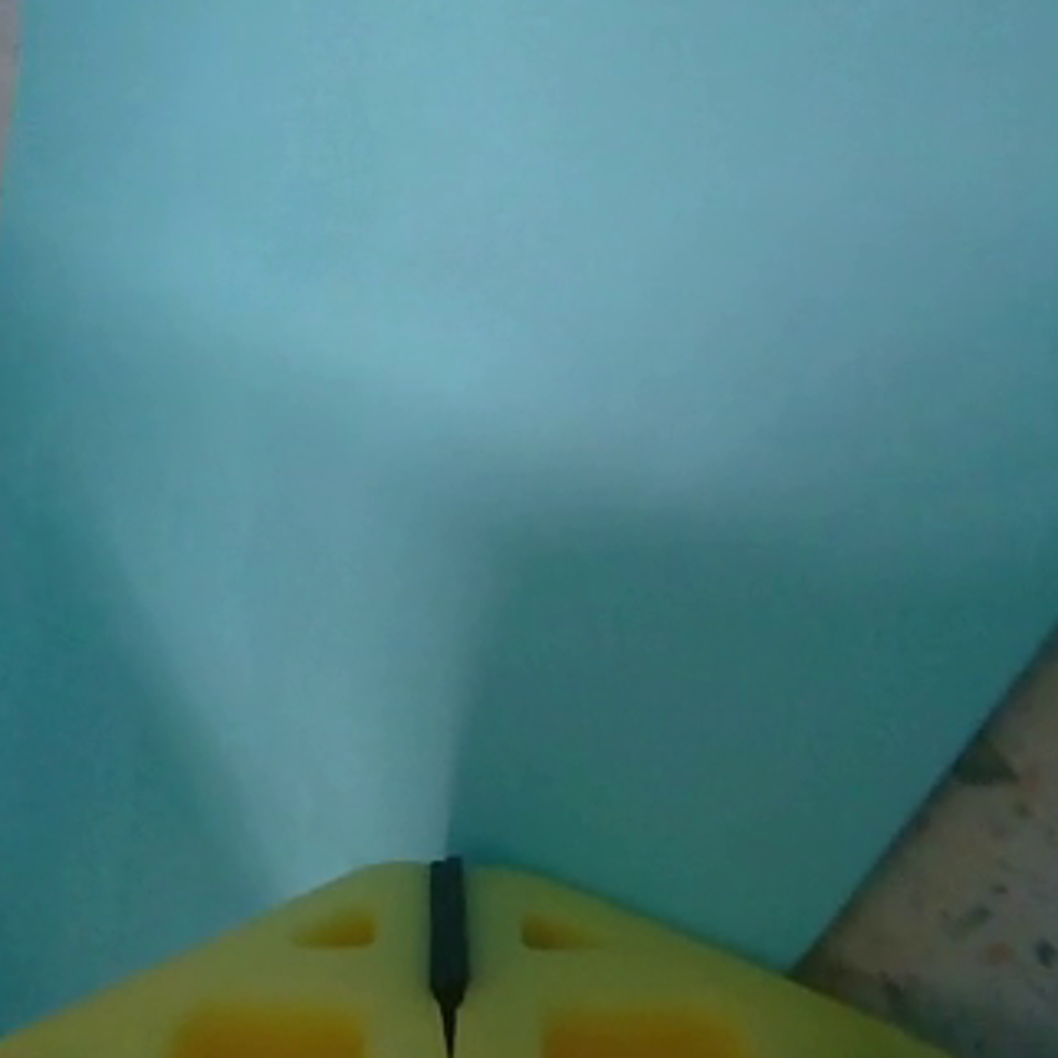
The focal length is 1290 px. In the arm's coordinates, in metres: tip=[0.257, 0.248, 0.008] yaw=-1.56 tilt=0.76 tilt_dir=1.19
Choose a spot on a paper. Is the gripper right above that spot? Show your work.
Paper: pixel (675, 162)
Going straight down, the gripper lands at: (474, 921)
Gap right in the picture ≈ 0.017 m
Gap up in the picture ≈ 0.054 m
Picture right, in the arm's axes = (cos(yaw), sin(yaw)) = (cos(-1.56), sin(-1.56)) = (0.011, -1.000)
Picture up, in the arm's axes = (-sin(yaw), cos(yaw)) = (1.000, 0.011)
Move = gap right × picture right + gap up × picture up = 0.017 × (0.011, -1.000) + 0.054 × (1.000, 0.011) = (0.054, -0.016) m
Goal = tip + move = (0.257, 0.248) + (0.054, -0.016) = (0.311, 0.232) m
Distance to move = √(0.054² + (-0.016)²) = 0.056 m
Lined up (within 0.02 m)? 0.056 ≥ 0.02, so no
